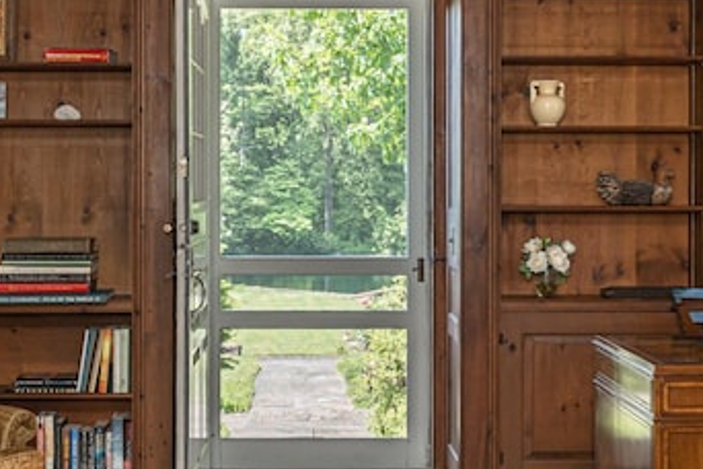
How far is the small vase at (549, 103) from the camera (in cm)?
578.1
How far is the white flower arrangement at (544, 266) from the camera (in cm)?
577.0
